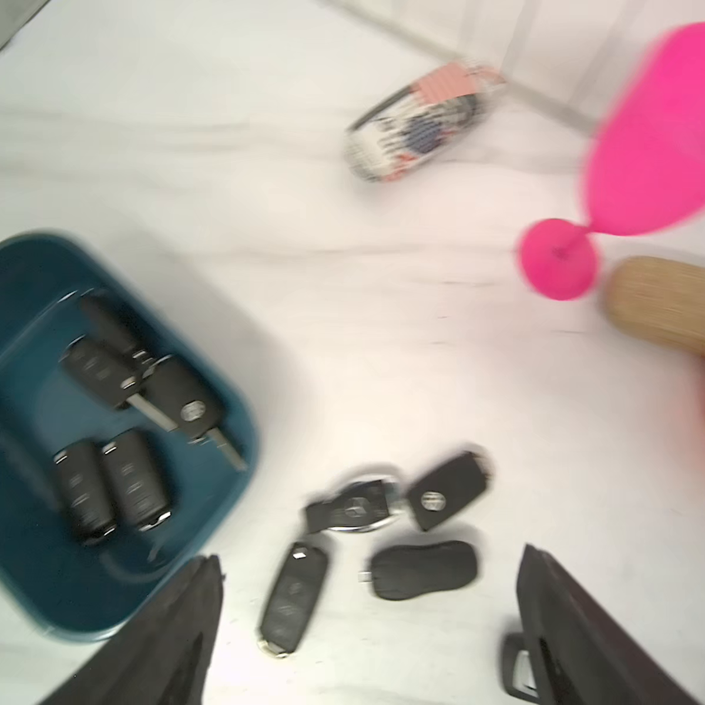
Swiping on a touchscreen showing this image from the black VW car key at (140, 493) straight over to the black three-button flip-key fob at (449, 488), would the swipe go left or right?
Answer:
Right.
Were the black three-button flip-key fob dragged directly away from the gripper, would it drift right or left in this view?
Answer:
Right.
